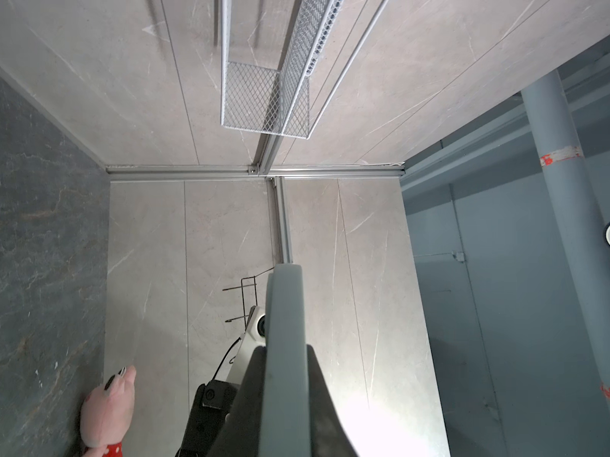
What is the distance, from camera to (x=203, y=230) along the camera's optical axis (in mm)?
740

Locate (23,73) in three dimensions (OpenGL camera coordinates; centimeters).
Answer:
(-41.6, 21.4, -33.4)

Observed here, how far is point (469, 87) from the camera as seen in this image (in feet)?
1.796

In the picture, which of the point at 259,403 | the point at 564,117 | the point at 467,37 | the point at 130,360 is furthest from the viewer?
the point at 564,117

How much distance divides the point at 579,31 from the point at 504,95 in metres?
0.161

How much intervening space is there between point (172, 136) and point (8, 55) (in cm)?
27.5

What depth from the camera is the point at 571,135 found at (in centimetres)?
149.1

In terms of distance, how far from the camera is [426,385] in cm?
87.7

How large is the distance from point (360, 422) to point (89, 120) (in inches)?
38.95

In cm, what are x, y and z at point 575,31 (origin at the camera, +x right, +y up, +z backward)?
(43.4, 29.9, -43.8)

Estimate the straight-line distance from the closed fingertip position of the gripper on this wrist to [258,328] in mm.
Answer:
185

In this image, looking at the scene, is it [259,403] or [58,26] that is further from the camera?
[58,26]

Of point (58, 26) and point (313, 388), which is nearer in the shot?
point (313, 388)

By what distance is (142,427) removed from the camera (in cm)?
62.4

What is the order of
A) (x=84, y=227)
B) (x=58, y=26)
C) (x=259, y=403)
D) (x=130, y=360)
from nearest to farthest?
(x=259, y=403) → (x=58, y=26) → (x=84, y=227) → (x=130, y=360)

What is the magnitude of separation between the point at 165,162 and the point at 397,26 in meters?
0.618

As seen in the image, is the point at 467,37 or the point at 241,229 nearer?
the point at 467,37

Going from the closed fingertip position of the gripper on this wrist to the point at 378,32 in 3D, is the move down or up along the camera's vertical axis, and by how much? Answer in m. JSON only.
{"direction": "up", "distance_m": 0.318}

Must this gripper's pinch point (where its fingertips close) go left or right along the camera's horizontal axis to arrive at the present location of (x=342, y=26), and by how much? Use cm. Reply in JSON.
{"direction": "right", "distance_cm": 6.1}

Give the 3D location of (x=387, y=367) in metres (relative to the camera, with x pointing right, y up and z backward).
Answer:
(0.255, -0.404, -0.846)

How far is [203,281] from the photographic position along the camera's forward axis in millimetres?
719

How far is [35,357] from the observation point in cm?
36.0

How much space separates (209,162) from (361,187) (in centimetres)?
52.4

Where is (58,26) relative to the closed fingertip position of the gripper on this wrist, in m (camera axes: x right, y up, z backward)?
(-0.301, 0.283, -0.189)

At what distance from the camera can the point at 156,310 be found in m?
0.671

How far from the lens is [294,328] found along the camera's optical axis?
79mm

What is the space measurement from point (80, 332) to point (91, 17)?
50.7cm
